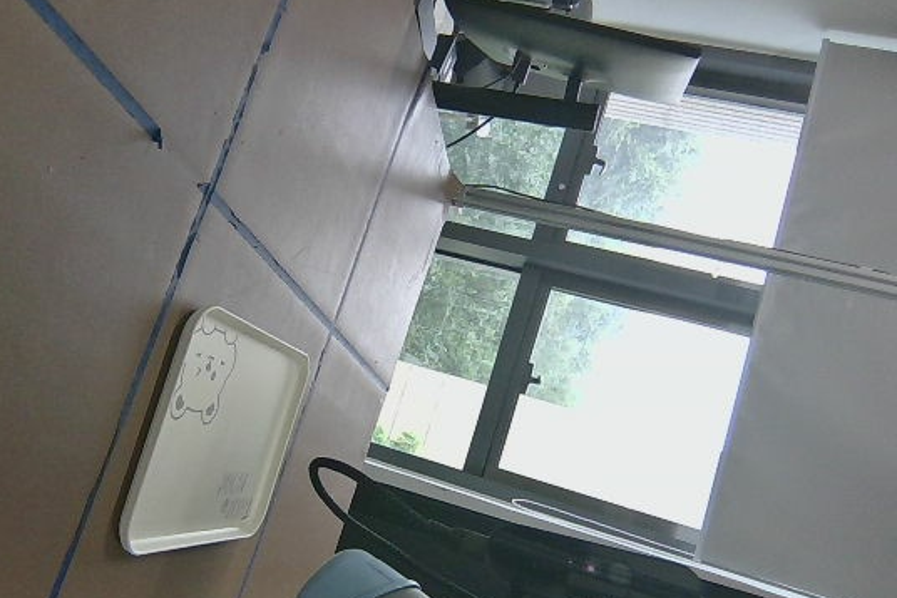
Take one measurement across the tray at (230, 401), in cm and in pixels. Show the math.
Real span ~ 22.4 cm
Opposite edges: (182, 546), (254, 327)
Span in pixels = sqrt((254 - 182)**2 + (546 - 327)**2) = 231 px
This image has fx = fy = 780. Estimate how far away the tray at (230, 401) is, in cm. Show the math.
Depth = focal length * real span / span in pixels = 780 * 22.4 / 231 = 75.6 cm
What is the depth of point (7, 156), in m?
0.423
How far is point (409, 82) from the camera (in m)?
1.043
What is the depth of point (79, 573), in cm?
59.9
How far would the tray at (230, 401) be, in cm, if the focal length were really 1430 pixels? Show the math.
Depth = focal length * real span / span in pixels = 1430 * 22.4 / 231 = 138.7 cm
